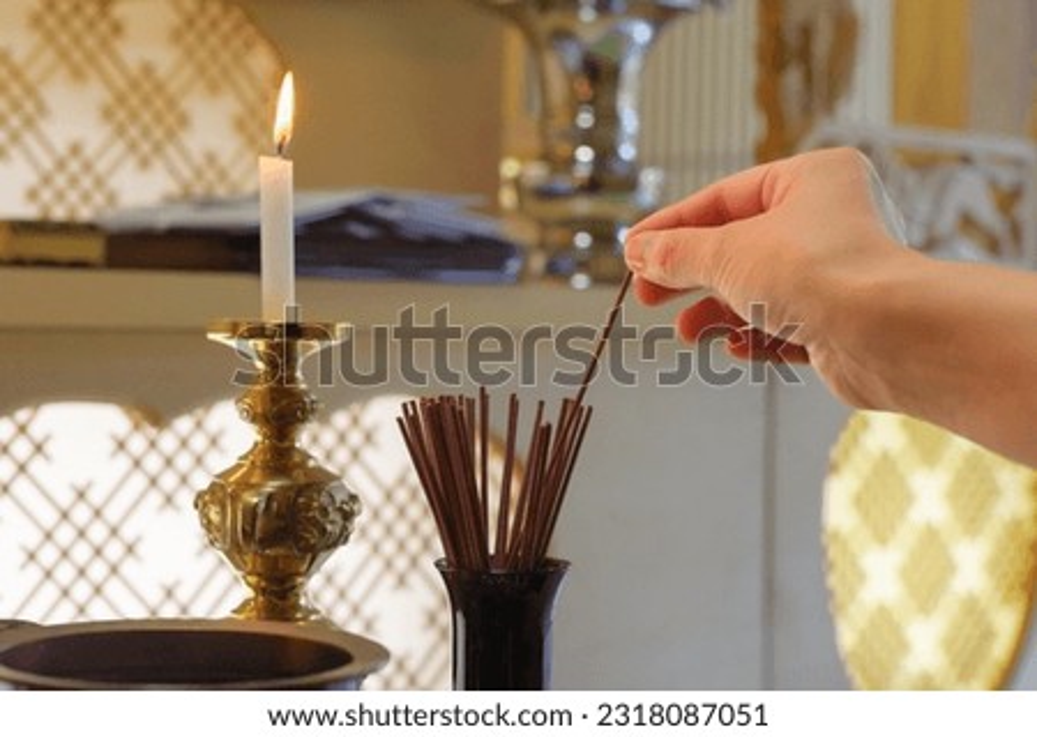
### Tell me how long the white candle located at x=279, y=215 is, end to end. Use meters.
0.12 metres

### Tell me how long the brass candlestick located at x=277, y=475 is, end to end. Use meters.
0.14 metres

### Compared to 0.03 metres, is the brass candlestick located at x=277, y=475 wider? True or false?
true

